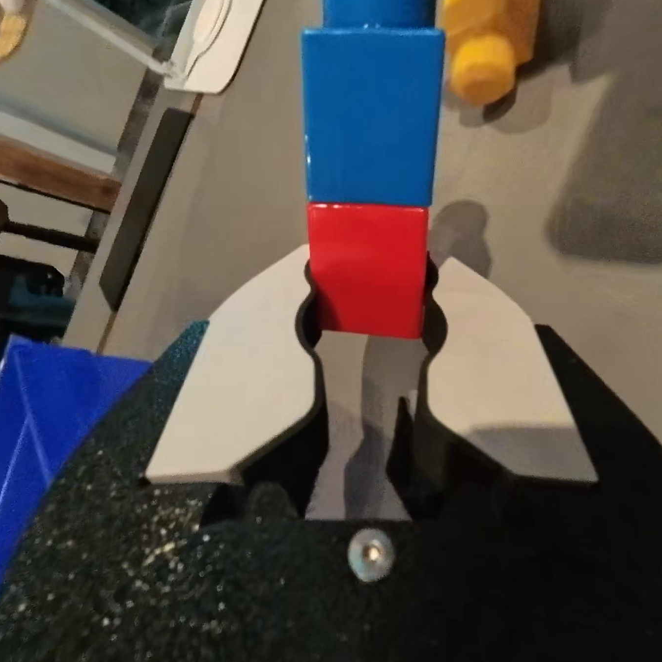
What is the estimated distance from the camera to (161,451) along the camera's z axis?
71 mm

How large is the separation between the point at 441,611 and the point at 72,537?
0.050m

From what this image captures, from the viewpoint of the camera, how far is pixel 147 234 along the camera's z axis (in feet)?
1.569

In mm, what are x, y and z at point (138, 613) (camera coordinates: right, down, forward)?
(-21, 31, 52)

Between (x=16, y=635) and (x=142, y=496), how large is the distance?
0.057 ft

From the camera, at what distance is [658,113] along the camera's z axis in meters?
0.119

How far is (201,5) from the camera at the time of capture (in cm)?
46.1

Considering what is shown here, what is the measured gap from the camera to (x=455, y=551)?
0.053 m

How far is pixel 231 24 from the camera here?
388mm

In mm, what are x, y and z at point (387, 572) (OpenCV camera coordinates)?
(8, 29, 53)

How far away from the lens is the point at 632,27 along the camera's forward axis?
126 mm

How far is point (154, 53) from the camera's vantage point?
3120 millimetres

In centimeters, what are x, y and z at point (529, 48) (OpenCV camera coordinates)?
(8.7, -12.3, 14.8)

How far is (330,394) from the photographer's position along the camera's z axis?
0.221 meters

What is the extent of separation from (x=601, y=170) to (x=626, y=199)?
0.050ft

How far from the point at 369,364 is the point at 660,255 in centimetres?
12.9
